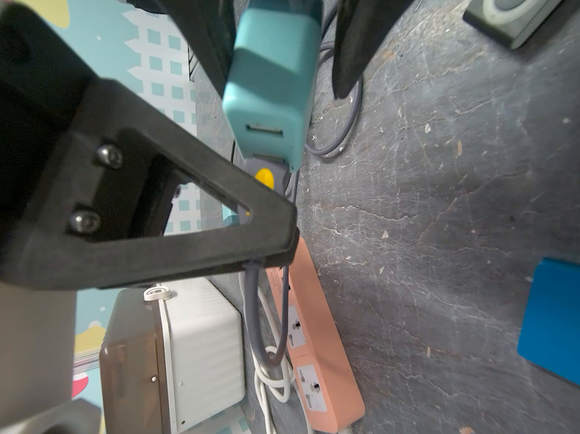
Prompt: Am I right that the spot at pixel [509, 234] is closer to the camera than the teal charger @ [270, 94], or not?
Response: no

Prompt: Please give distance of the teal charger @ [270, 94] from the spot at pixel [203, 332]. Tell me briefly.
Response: Roughly 43.1 centimeters in a straight line.

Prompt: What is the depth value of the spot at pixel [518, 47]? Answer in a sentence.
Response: It's 10.2 centimeters away.

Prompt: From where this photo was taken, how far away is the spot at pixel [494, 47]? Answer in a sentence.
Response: It's about 11.2 centimeters away.

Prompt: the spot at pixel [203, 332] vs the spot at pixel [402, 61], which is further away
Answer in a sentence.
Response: The spot at pixel [203, 332] is the farther one.

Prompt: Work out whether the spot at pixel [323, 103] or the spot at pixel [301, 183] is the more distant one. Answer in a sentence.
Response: I think the spot at pixel [301, 183].

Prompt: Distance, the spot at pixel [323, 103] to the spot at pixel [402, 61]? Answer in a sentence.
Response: It's about 7.5 centimeters.

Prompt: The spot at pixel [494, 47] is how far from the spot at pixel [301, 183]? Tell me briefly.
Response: 16.9 centimeters

